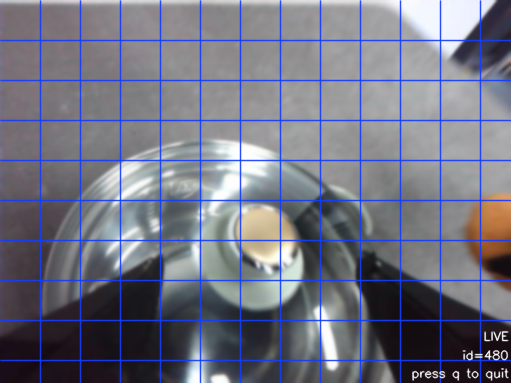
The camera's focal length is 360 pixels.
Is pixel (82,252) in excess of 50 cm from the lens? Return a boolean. False
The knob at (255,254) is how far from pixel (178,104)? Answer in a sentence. The segment joining pixel (178,104) and the knob at (255,254) has a length of 37.8 cm.
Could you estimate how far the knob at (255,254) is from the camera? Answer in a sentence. In this image, the depth of the knob at (255,254) is roughly 21.0 cm.
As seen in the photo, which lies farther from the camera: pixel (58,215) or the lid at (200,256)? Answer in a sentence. Of pixel (58,215) and the lid at (200,256), the more distant from the viewpoint is pixel (58,215).
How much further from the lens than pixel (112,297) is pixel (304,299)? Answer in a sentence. Along the optical axis, pixel (304,299) is offset behind pixel (112,297) by 23.6 cm.
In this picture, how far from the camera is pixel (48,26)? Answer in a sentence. The depth of pixel (48,26) is 53.7 cm.
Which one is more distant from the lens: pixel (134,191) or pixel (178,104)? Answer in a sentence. Of the pair pixel (134,191) and pixel (178,104), the one farther out is pixel (178,104).
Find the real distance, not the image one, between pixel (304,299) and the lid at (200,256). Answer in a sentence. Pixel (304,299) and the lid at (200,256) sit about 14.0 cm from each other.
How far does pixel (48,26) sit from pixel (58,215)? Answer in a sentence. The Euclidean distance from pixel (58,215) to pixel (48,26) measures 32.5 cm.
